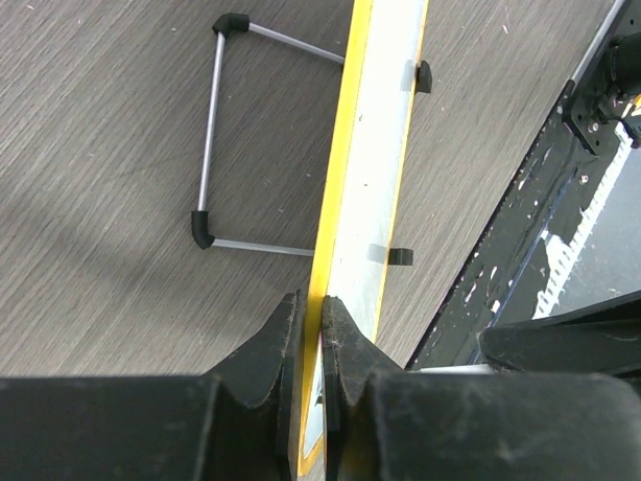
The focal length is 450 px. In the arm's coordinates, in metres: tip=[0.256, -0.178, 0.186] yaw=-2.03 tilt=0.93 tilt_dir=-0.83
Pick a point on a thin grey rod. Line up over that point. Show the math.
Thin grey rod: at (257, 29)
Where the gripper would land: (199, 267)
Gap right in the image ~ 0.039 m
Gap up in the image ~ 0.165 m
Image right, in the arm's axes = (cos(yaw), sin(yaw)) = (cos(-2.03), sin(-2.03)) = (-0.443, -0.896)
Image up, in the arm's axes = (-sin(yaw), cos(yaw)) = (0.896, -0.443)
Move = gap right * image right + gap up * image up = 0.039 * (-0.443, -0.896) + 0.165 * (0.896, -0.443) = (0.131, -0.108) m
New position = tip + move = (0.256, -0.178) + (0.131, -0.108) = (0.387, -0.286) m
Length of the move = sqrt(0.131**2 + (-0.108)**2) = 0.170 m
Already lined up (within 0.02 m)? 0.170 >= 0.02, so no
